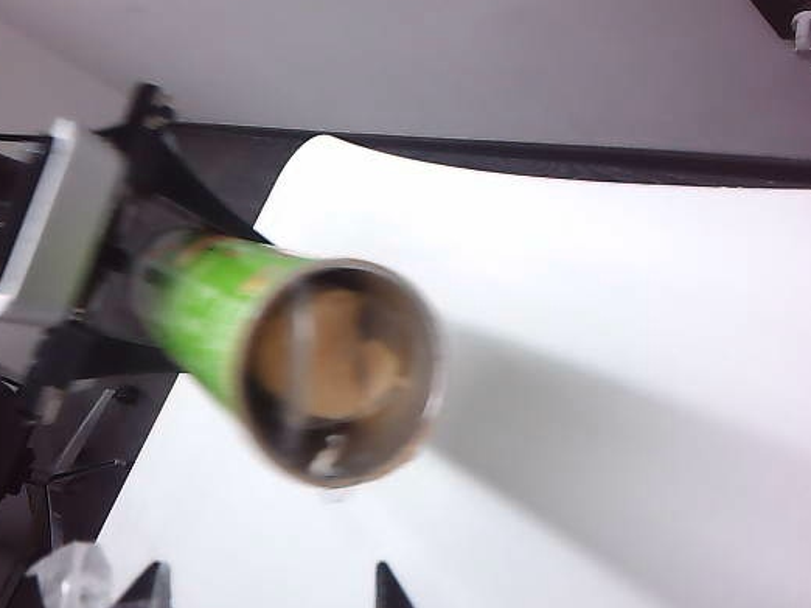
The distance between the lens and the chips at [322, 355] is 22 centimetres.
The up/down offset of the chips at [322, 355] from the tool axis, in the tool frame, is 5 centimetres down.
